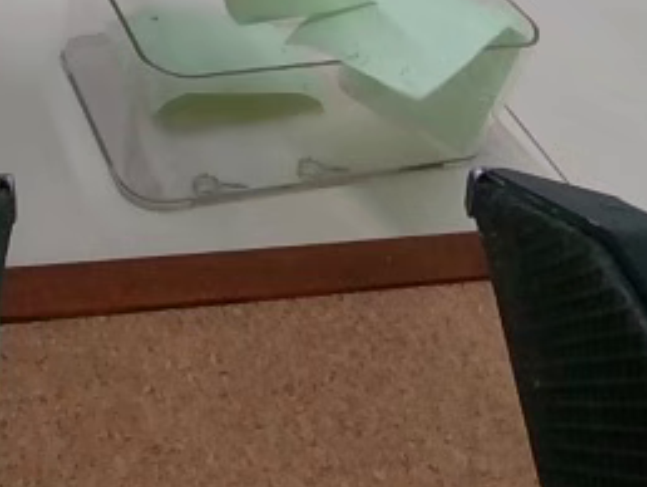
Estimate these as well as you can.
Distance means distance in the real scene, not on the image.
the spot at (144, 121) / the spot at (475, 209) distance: 24.6 cm.
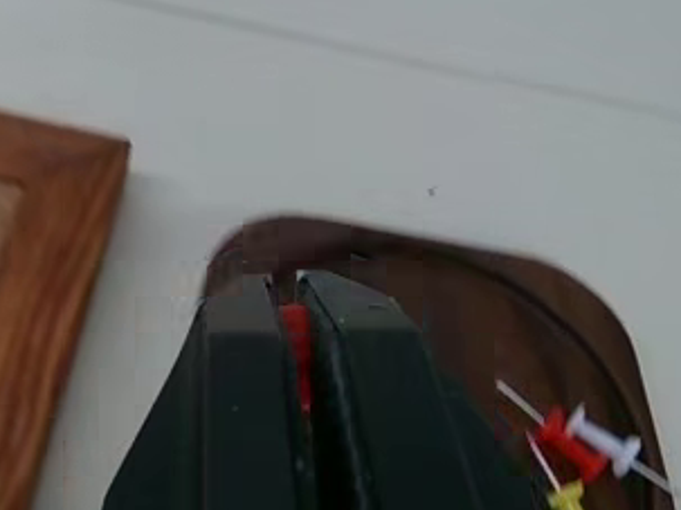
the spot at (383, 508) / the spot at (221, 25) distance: 19.9 cm.
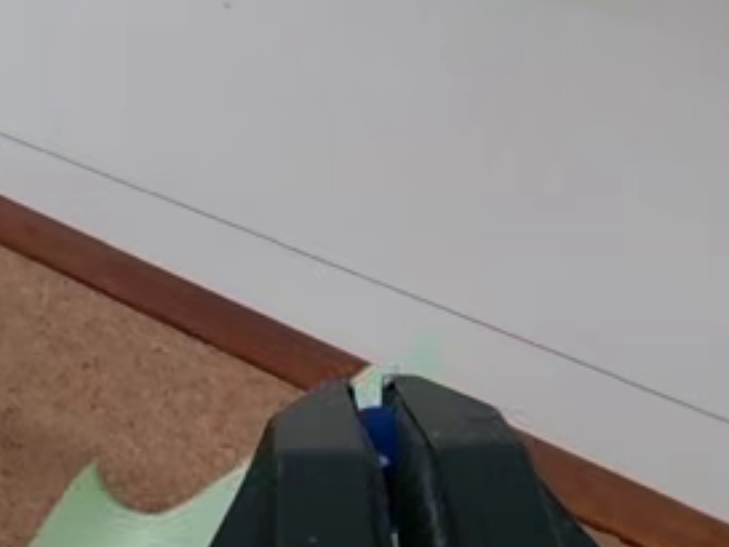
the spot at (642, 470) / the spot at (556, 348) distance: 4.9 cm.
